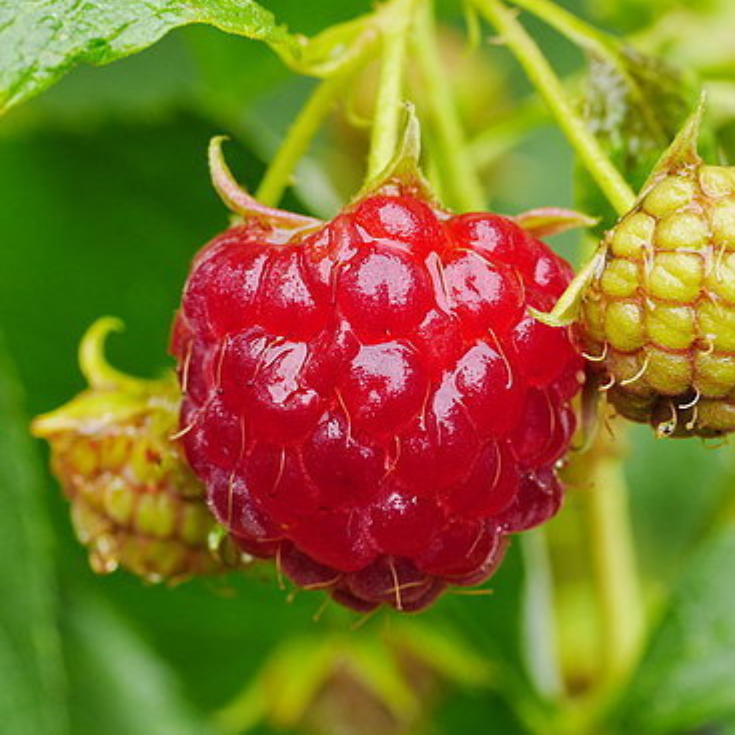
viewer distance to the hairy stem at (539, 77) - 0.114 metres.
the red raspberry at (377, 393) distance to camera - 0.105 metres.
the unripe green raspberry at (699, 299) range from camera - 0.106 metres.
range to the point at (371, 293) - 0.105 metres.
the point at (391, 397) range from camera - 0.105 metres.
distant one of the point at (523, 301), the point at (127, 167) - The point at (127, 167).
